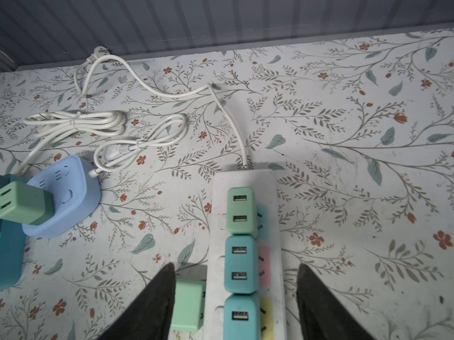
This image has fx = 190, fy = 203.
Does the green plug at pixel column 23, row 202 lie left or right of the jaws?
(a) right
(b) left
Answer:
b
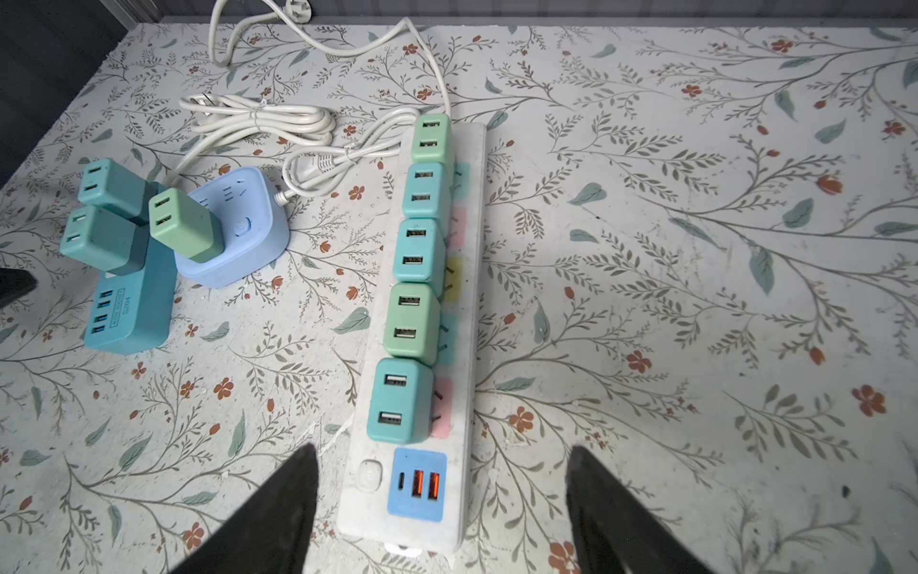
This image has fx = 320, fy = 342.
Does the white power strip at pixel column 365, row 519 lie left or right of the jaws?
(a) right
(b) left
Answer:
b
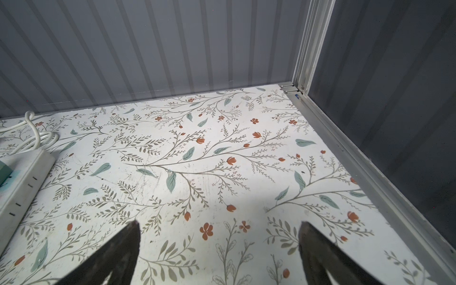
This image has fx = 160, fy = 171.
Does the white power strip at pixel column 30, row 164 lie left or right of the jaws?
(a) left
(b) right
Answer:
a
